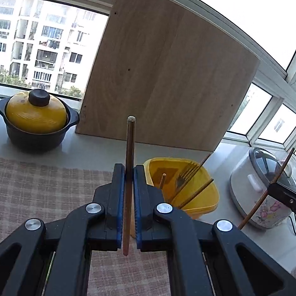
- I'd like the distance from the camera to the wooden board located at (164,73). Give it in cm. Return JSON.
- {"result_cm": 48.8}
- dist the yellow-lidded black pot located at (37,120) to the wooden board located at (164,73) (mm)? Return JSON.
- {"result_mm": 339}
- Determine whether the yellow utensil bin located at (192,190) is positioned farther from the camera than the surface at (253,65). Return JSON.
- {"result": false}
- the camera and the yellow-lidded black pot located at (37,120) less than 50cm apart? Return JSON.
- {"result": true}
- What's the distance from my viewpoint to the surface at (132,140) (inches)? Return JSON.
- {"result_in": 4.7}
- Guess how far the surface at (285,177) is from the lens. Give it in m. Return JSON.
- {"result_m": 0.499}
